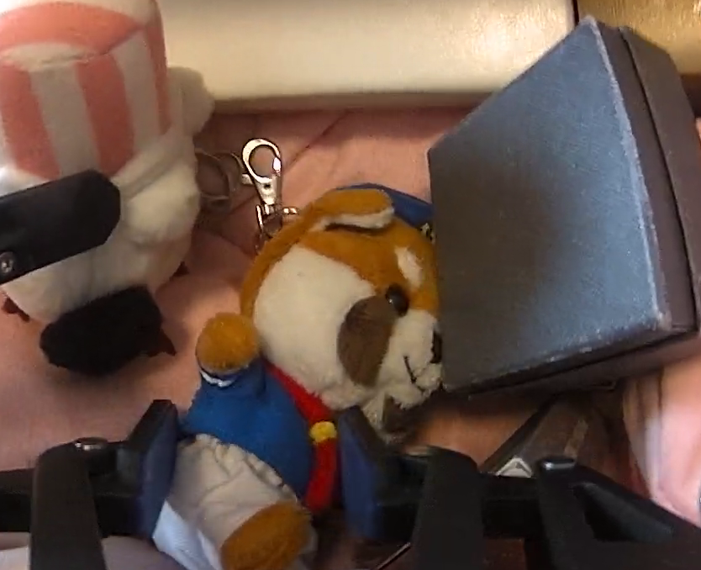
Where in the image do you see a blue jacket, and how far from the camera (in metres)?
[250,429], 0.126 metres

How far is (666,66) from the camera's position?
4.36 inches

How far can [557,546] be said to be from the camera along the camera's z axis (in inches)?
2.72

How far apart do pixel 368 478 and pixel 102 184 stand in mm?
77

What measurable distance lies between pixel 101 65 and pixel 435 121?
4.19 inches

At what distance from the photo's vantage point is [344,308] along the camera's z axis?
0.467ft

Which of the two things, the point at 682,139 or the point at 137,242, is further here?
the point at 137,242

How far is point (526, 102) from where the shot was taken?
122mm

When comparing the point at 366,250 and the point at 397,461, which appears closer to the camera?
the point at 397,461

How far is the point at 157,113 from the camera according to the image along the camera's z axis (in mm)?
131

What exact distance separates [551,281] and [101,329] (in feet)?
0.325

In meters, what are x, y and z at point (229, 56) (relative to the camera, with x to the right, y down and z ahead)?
(-0.036, -0.071, 0.185)

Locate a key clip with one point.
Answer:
(266, 174)

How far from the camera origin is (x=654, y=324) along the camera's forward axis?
8.9 cm

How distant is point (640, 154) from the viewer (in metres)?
0.096

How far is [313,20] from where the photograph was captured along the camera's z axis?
0.588ft

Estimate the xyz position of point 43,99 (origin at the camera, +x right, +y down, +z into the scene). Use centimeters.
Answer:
(-5.9, -3.7, 11.0)

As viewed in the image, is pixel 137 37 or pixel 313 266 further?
pixel 313 266

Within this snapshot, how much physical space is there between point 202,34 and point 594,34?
129 mm
